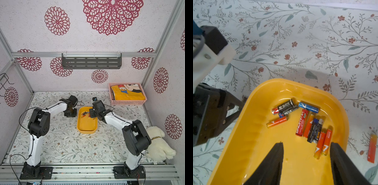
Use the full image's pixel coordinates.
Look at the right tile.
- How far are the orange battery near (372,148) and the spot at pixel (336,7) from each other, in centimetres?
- Around 35.6 cm.
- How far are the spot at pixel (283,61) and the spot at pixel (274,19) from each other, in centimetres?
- Around 15.1 cm.
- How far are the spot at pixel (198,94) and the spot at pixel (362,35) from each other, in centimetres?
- Around 34.0 cm.
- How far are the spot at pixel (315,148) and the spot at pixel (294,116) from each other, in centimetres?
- Around 7.1 cm.
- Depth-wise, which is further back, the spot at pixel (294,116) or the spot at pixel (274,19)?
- The spot at pixel (274,19).
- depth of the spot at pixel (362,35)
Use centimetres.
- Around 22.8 cm.
